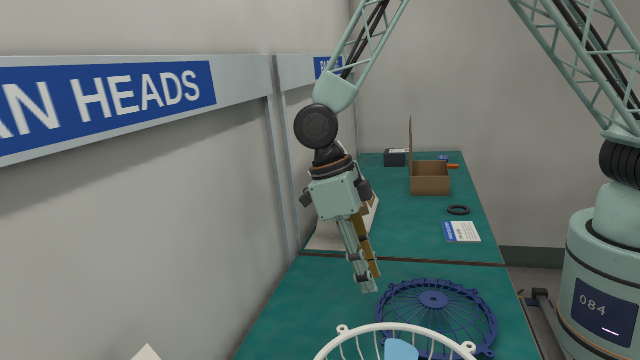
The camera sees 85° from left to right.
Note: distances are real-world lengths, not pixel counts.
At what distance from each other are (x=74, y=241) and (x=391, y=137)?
193.4cm

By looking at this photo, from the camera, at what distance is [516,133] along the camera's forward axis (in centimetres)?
198.3

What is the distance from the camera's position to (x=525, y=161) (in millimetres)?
2018

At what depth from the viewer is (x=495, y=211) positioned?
2157mm

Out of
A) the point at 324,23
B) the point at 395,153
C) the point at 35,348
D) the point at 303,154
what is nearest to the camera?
the point at 35,348

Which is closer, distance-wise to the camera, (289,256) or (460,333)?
(460,333)

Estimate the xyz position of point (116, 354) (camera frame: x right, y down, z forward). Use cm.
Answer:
(-27.9, 23.9, 48.0)

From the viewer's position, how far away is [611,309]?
2.575ft

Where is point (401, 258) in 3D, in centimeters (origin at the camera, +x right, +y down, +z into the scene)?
(24.1, 23.2, 103.8)

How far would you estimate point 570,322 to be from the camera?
0.89m

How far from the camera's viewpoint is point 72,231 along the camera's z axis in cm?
42.1

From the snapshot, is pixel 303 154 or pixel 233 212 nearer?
pixel 233 212

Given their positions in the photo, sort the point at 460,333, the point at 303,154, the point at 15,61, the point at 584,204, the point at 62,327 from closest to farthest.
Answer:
the point at 15,61, the point at 62,327, the point at 460,333, the point at 303,154, the point at 584,204

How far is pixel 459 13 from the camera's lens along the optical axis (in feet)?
6.12

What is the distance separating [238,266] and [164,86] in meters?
0.43

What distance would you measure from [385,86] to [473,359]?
179.0 centimetres

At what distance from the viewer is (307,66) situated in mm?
1212

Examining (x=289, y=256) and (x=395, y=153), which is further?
(x=395, y=153)

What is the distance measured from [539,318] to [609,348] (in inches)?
44.70

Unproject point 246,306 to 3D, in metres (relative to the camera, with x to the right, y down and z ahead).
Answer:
(-0.175, 0.300, 0.833)

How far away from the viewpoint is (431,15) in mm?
1904

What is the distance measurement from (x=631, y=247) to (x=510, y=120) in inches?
53.77

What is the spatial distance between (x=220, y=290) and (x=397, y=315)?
0.40 m
